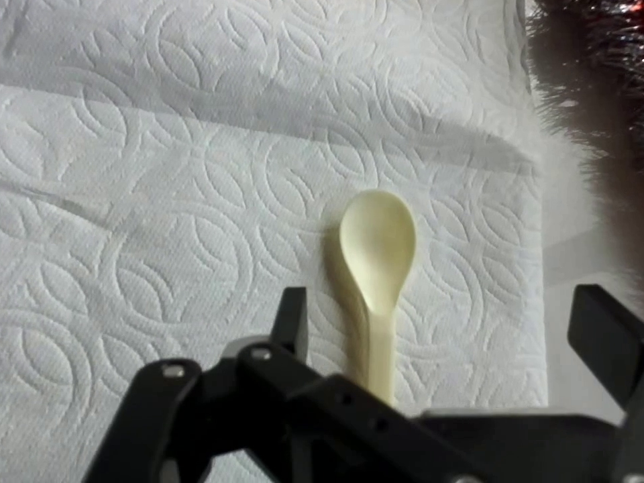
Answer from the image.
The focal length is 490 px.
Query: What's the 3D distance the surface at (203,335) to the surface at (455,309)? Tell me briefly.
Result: The distance is about 11.2 centimetres.
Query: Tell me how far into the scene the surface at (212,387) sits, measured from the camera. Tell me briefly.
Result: Maybe 11.3 centimetres.
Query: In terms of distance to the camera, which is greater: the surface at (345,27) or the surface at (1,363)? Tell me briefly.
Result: Farther: the surface at (345,27)
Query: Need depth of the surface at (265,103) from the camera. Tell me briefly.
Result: The surface at (265,103) sits about 23.2 centimetres away.
